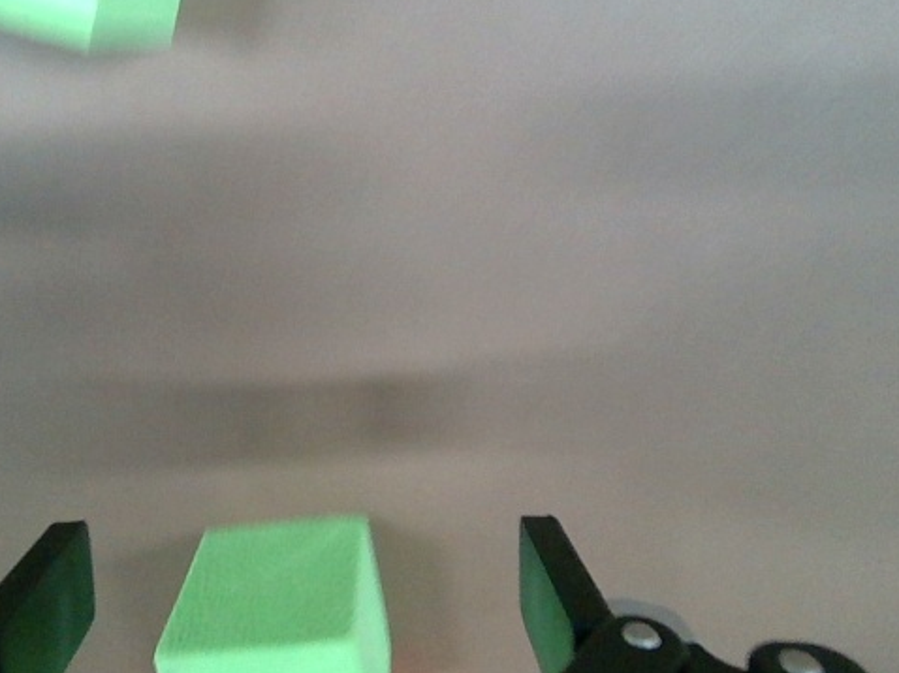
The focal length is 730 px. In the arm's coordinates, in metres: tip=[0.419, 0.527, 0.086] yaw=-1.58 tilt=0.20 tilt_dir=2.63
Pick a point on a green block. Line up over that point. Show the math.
Green block: at (279, 628)
Spot straight below the gripper: (347, 363)
Error right in the image ≈ -0.016 m
Error up in the image ≈ -0.065 m
Image right, in the arm's axes = (cos(yaw), sin(yaw)) = (cos(-1.58), sin(-1.58)) = (-0.009, -1.000)
Image up, in the arm's axes = (-sin(yaw), cos(yaw)) = (1.000, -0.009)
Move = error right × image right + error up × image up = -0.016 × (-0.009, -1.000) + (-0.065) × (1.000, -0.009) = (-0.065, 0.017) m
New position = tip + move = (0.419, 0.527) + (-0.065, 0.017) = (0.354, 0.544) m
Distance to move = √((-0.065)² + 0.017²) = 0.067 m
Lined up before the move (within 0.02 m)? 0.067 ≥ 0.02, so no
